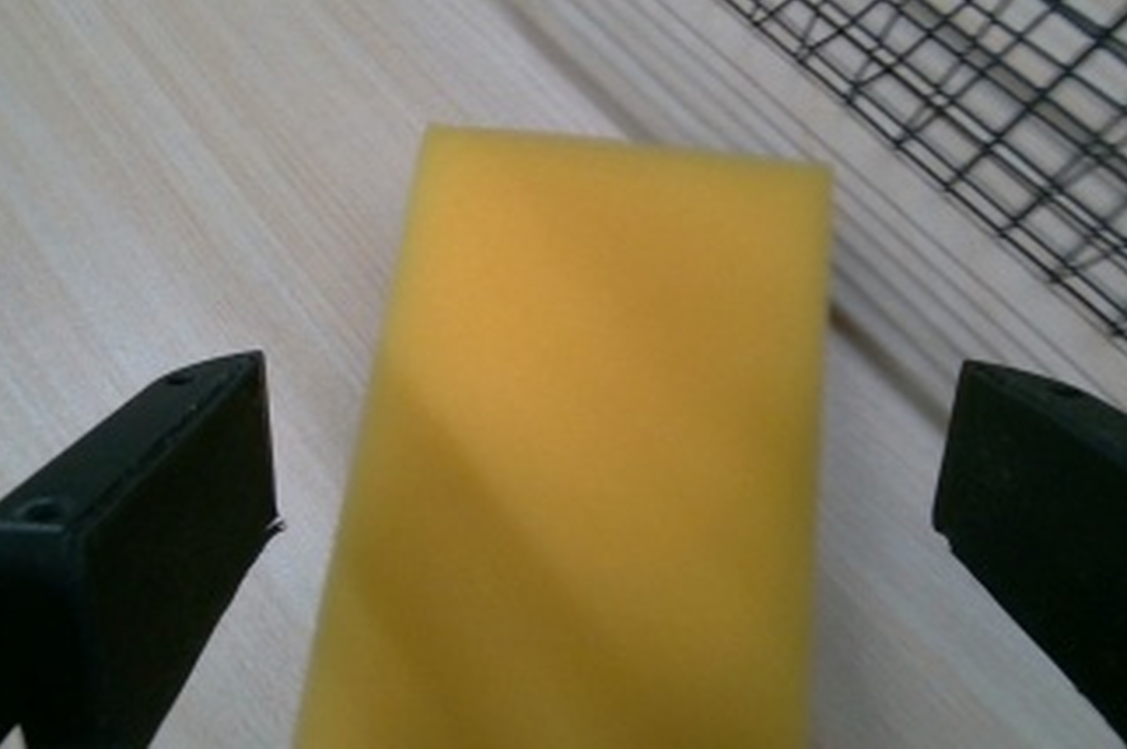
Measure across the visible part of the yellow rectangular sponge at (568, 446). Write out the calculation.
Actual size ≈ 6.8 cm
Edge pixels: (361, 437), (812, 458)
Size in the image = √((812 - 361)² + (458 - 437)²) = 451 px
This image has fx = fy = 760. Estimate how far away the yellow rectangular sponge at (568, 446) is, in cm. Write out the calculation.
Distance = focal length × actual size / size in the image = 760 × 6.8 / 451 = 11.5 cm
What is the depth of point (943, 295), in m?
0.148
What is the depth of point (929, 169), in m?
0.154
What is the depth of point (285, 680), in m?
0.138
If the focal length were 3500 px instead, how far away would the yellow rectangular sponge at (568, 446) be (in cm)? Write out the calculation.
Distance = focal length × actual size / size in the image = 3500 × 6.8 / 451 = 52.8 cm
